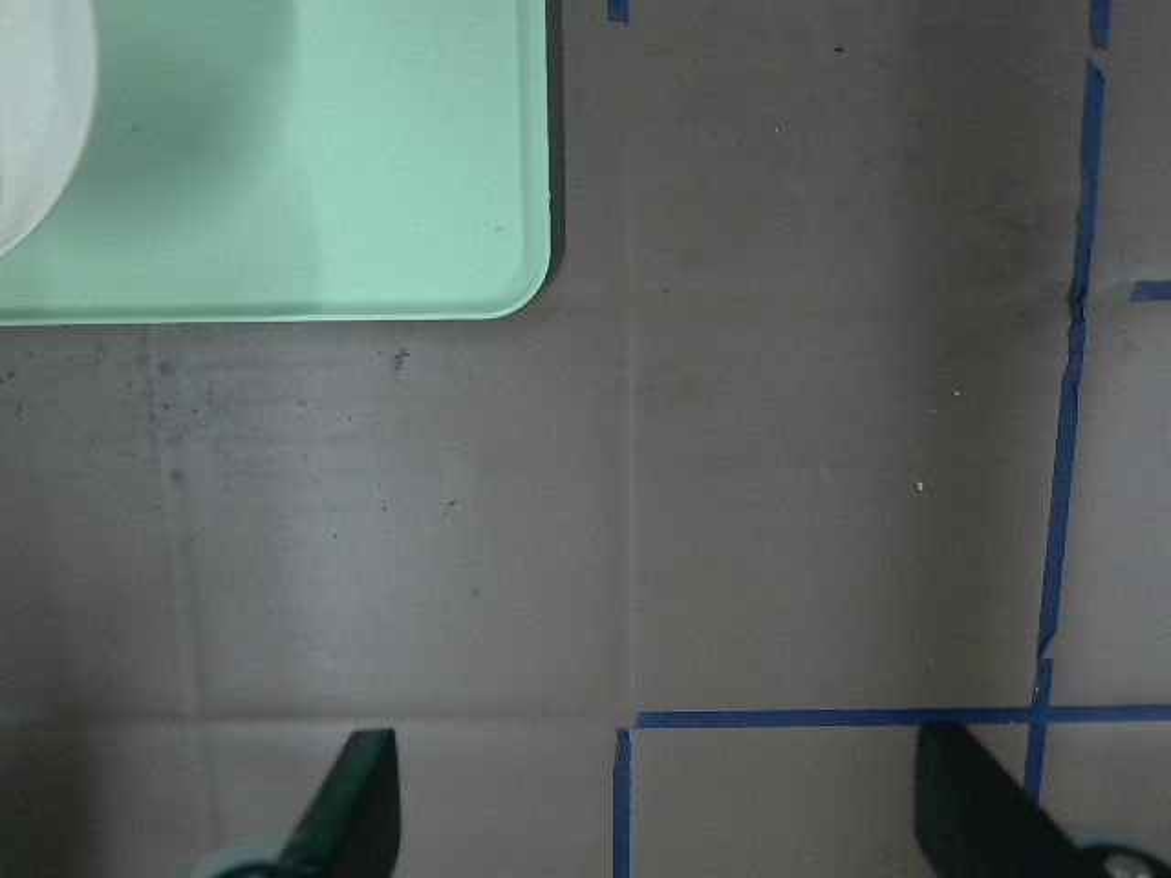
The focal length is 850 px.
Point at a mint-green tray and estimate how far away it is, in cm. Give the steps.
Position in the image: (299, 160)
Edge pixels: (83, 161), (547, 161)
Size in the image = 547 - 83 = 464 px
Real size ~ 23.4 cm
Distance = focal length * real size / size in the image = 850 * 23.4 / 464 = 42.9 cm
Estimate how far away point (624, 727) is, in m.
0.482
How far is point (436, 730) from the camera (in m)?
0.482
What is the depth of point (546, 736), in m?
0.483
